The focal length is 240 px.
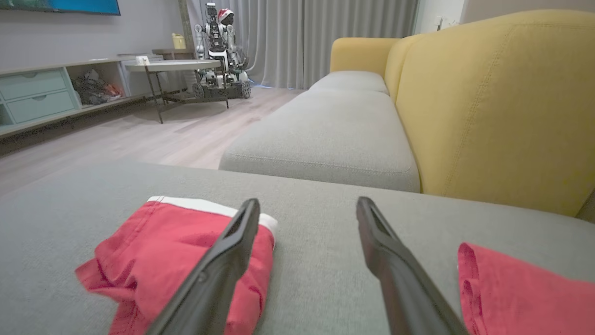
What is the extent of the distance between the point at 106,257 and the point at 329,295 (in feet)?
0.680

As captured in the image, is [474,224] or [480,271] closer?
[480,271]

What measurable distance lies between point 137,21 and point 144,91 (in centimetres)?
87.1

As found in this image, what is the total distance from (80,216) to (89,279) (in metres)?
0.229

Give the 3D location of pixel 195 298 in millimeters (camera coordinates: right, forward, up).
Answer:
(-27, 66, -35)

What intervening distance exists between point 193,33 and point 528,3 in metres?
3.390

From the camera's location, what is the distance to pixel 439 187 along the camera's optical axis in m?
0.545

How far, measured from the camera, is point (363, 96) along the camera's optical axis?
48.58 inches

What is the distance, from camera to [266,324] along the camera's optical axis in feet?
0.721

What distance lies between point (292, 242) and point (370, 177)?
36.3 cm

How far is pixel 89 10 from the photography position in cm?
204.7

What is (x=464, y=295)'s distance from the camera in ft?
0.740

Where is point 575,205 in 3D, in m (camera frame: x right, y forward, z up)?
(0.550, 0.446, -0.076)

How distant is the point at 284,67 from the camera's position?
3.636 m

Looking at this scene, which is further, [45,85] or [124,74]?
[124,74]

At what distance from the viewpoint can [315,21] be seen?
327.0cm

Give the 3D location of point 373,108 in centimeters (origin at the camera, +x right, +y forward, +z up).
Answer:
(32.3, 101.7, 24.8)

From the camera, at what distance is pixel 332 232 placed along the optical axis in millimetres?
321

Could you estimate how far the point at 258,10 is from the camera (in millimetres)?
3395

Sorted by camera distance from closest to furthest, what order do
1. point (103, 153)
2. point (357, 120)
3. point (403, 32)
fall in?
1. point (357, 120)
2. point (103, 153)
3. point (403, 32)

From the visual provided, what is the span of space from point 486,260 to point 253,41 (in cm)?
399.1

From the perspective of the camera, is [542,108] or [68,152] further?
[68,152]

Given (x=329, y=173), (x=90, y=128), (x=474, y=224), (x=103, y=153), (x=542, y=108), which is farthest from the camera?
(x=90, y=128)
